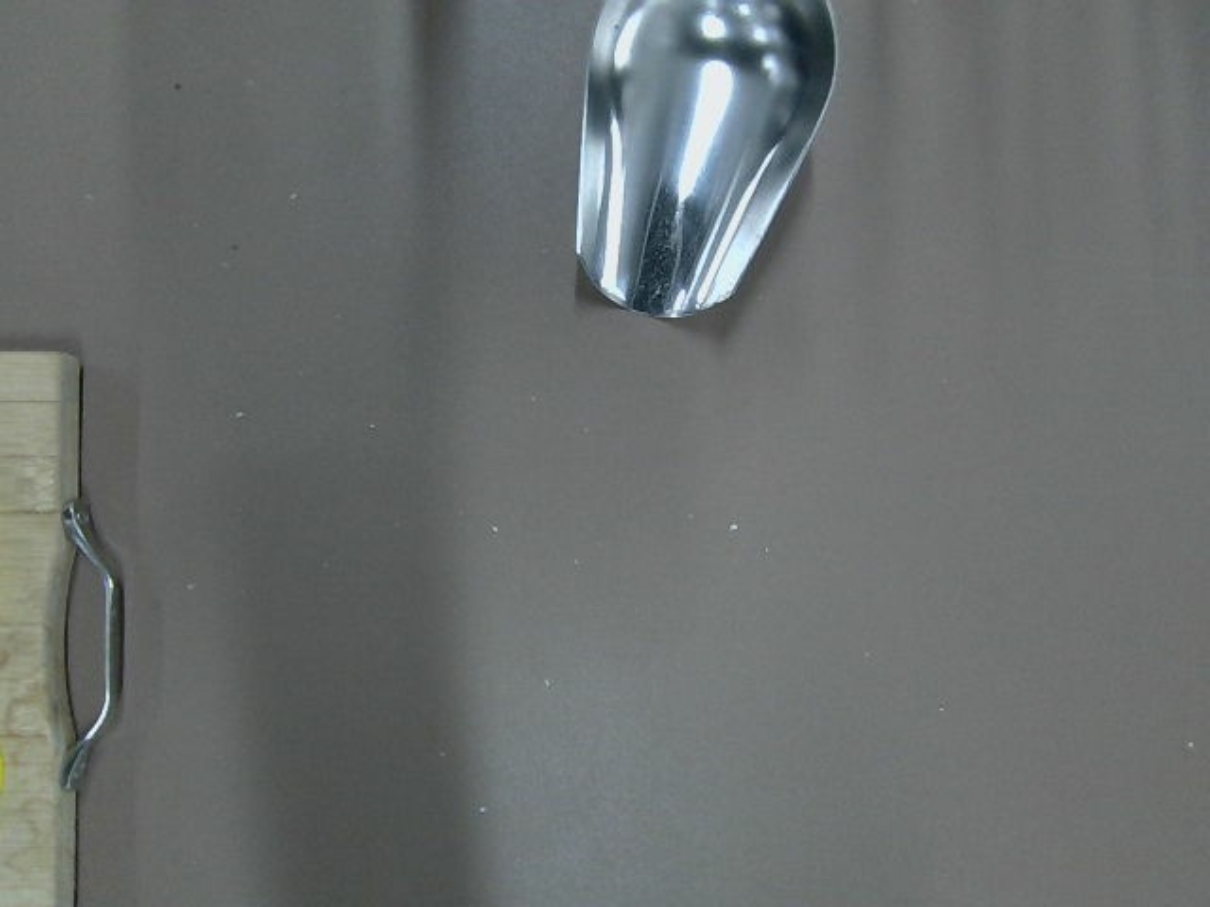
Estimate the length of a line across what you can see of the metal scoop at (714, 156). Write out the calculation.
Real size ≈ 9.0 cm
Edge pixels: (581, 150), (802, 161)
Size in the image = √((802 - 581)² + (161 - 150)²) = 221 px
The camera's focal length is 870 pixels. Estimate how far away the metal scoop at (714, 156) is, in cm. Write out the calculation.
Distance = focal length · real size / size in the image = 870 · 9.0 / 221 = 35.4 cm
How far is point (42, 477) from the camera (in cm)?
35.0
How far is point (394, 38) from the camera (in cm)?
37.7
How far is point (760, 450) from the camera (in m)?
0.380
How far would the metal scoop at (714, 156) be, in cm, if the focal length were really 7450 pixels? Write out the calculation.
Distance = focal length · real size / size in the image = 7450 · 9.0 / 221 = 303.4 cm
